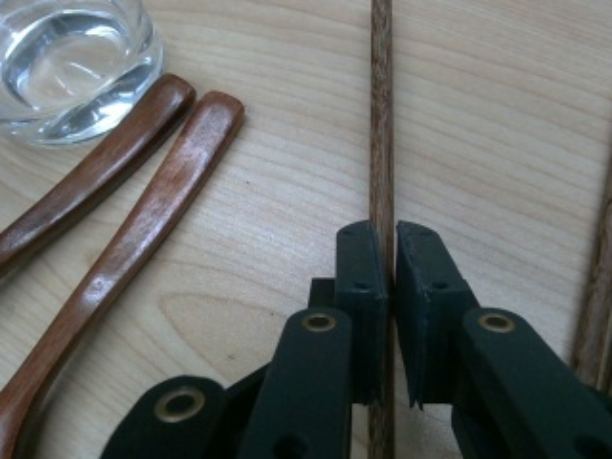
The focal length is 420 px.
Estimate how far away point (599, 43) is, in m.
0.152
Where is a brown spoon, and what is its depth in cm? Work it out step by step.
Location: (131, 142)
Edge pixels: (52, 191), (78, 219)
Size in the image = √((78 − 52)² + (219 − 191)²) = 38 px
Real size ≈ 1.2 cm
Distance from the camera = focal length × real size ÷ size in the image = 420 × 1.2 ÷ 38 = 13.3 cm
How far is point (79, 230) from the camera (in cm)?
13.1
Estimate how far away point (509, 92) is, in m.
0.145
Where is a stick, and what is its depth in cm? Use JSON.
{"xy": [593, 326], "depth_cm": 10.9}
